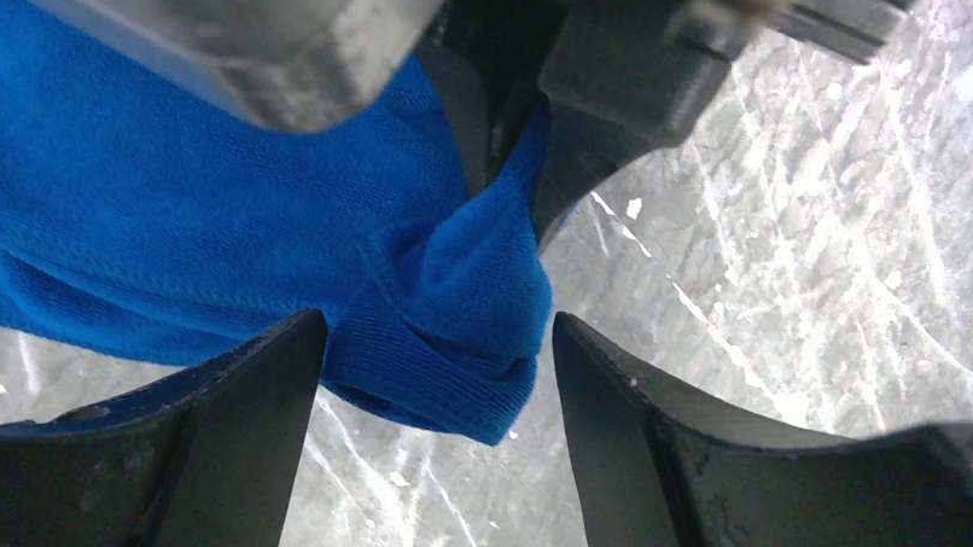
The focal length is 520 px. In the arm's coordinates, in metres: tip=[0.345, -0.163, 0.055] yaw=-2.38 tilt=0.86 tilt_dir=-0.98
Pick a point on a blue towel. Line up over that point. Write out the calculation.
Blue towel: at (178, 223)
Spot straight below the gripper: (438, 321)
Error right in the image ≈ -0.079 m
Error up in the image ≈ 0.029 m
Image right, in the arm's axes = (cos(yaw), sin(yaw)) = (cos(-2.38), sin(-2.38)) = (-0.724, -0.690)
Image up, in the arm's axes = (-sin(yaw), cos(yaw)) = (0.690, -0.724)
Move = error right × image right + error up × image up = -0.079 × (-0.724, -0.690) + 0.029 × (0.690, -0.724) = (0.077, 0.034) m
Goal = tip + move = (0.345, -0.163) + (0.077, 0.034) = (0.422, -0.129) m
Distance to move = √(0.077² + 0.034²) = 0.084 m
Lined up already (within 0.02 m)? 0.084 ≥ 0.02, so no
